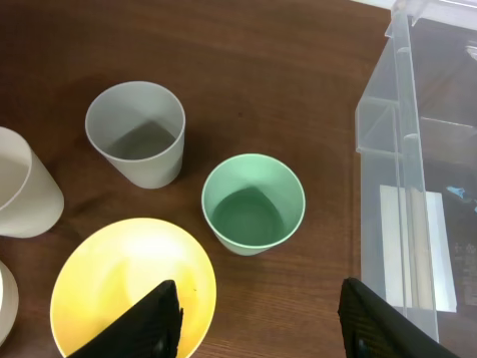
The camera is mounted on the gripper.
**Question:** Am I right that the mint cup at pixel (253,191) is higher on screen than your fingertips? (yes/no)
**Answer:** yes

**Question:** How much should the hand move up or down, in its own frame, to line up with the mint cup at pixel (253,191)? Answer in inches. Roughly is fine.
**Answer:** 3 in down

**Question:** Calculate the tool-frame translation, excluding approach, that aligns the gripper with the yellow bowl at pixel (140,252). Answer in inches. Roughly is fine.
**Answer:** 4 in to the left, 4 in down

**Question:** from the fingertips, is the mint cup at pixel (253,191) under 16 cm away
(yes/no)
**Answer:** no

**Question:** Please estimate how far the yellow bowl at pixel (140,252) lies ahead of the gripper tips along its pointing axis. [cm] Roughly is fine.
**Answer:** 16 cm

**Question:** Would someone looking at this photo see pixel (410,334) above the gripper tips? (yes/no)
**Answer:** no

